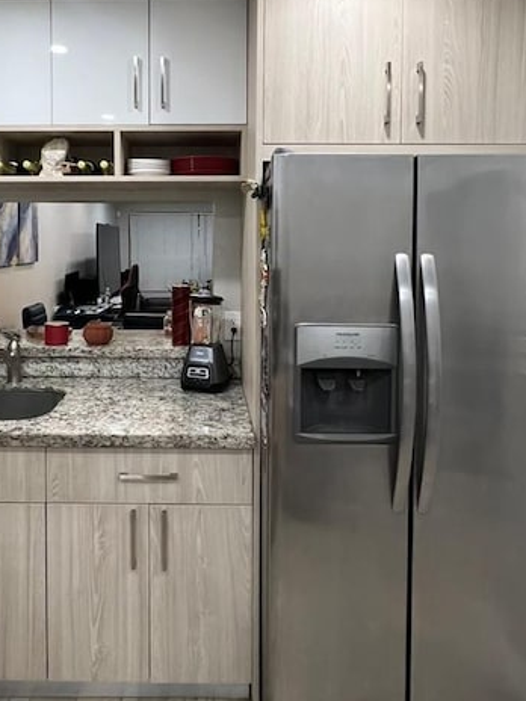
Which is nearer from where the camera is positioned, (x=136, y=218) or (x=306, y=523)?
(x=306, y=523)

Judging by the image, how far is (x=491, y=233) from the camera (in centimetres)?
187

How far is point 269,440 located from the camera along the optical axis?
6.35ft

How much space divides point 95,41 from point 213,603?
200cm

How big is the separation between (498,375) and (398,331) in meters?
0.32

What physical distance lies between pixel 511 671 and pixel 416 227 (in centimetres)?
130

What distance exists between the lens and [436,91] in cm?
203

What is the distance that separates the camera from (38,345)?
2.76 metres

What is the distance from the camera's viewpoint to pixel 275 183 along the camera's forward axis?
5.88 feet

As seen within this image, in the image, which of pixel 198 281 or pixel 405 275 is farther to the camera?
pixel 198 281

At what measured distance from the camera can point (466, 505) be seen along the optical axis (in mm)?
1997

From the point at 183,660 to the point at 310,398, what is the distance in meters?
1.01

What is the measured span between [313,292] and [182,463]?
72 cm

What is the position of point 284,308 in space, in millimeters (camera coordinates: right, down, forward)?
(57, -122, 1839)

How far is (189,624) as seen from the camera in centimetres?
224

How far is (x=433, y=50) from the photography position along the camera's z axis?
2.01 metres

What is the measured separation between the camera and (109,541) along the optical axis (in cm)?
217

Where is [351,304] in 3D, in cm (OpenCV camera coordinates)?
(24, -14, 186)

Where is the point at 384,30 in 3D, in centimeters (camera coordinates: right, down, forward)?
(38, -101, 199)

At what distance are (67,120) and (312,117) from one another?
94 cm

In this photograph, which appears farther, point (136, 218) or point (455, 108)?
point (136, 218)
